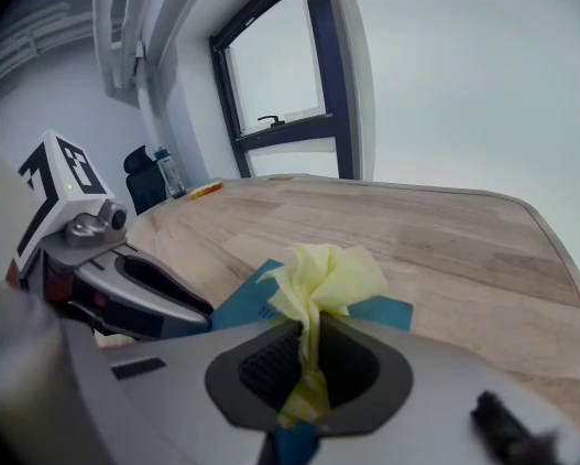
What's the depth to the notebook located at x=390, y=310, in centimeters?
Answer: 9.5 centimeters
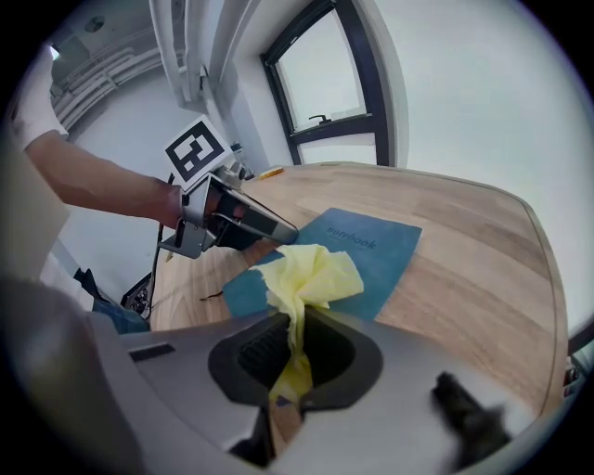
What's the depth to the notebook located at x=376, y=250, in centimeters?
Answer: 13.9 centimeters
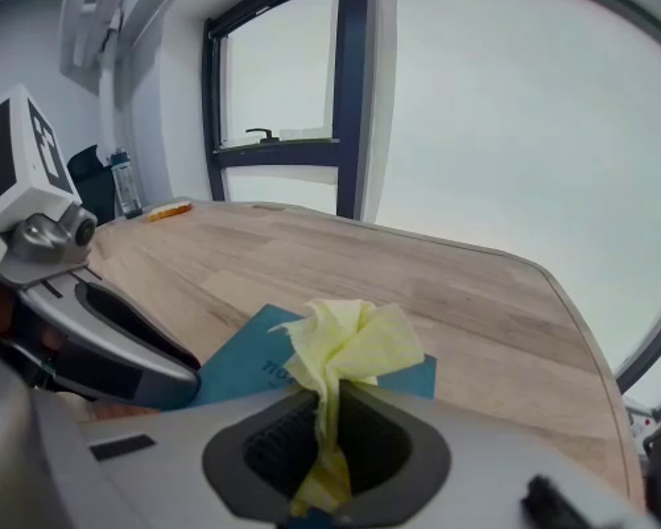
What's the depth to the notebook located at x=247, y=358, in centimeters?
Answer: 12.3 centimeters
